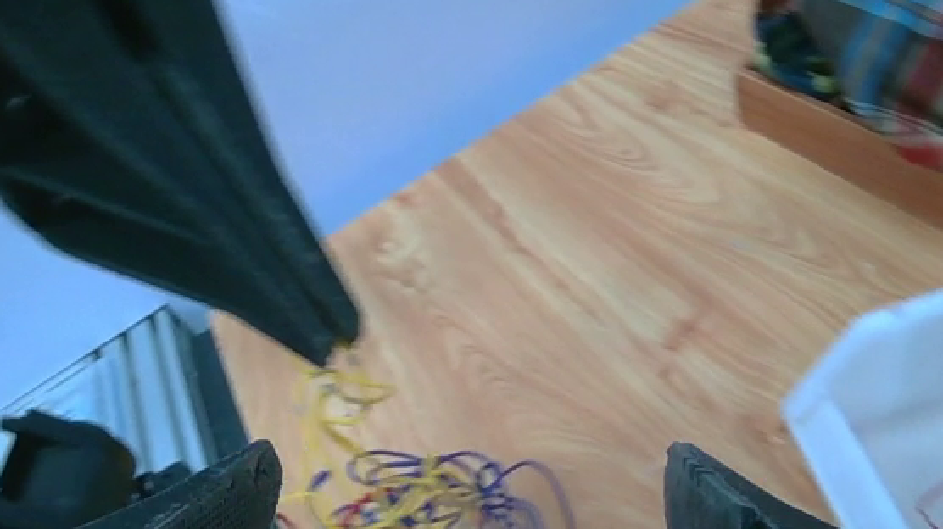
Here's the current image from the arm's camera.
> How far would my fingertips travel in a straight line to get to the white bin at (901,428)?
The white bin is located 12.0 inches from the end effector's fingertips.
